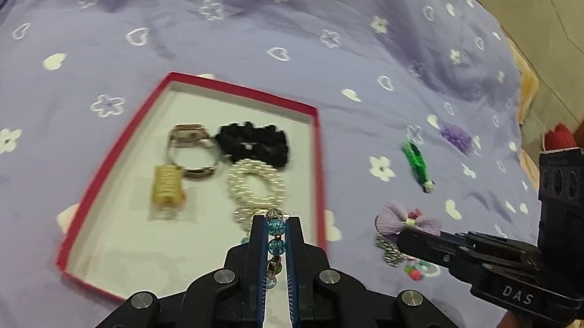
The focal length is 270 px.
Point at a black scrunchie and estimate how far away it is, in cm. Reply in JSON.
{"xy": [239, 142], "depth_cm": 28.8}
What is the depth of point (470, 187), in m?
0.400
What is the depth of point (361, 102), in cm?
44.3
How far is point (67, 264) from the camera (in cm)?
15.5
